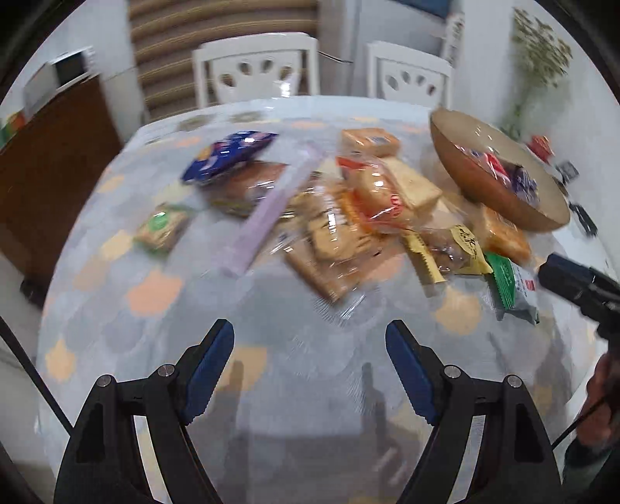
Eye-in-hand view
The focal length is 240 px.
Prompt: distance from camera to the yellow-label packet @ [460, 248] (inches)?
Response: 7.1 inches

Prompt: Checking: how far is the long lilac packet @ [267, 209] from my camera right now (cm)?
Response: 19.3 centimetres

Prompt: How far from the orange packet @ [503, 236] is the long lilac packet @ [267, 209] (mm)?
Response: 238 millimetres

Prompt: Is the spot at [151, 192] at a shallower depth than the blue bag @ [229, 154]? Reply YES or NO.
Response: NO

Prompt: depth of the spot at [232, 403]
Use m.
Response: 0.132 metres

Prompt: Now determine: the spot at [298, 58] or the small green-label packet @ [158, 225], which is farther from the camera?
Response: the spot at [298, 58]

